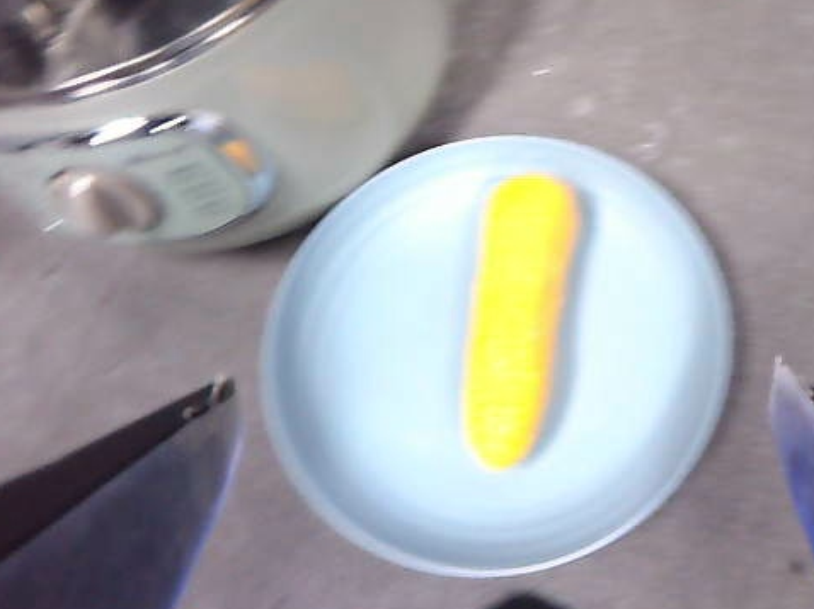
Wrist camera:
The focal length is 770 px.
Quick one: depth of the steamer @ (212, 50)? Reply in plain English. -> Depth: 28.7 cm.
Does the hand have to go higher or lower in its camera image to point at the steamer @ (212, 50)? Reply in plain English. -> Move the hand up.
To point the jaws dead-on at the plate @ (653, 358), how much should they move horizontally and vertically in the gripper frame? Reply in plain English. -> It's 6.1 cm right and 9.0 cm down in the gripper's frame.
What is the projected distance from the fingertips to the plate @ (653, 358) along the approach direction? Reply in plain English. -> Roughly 17.5 cm.
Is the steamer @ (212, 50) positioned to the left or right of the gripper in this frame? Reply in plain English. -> Should be left.
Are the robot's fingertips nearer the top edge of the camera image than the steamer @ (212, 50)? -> No.
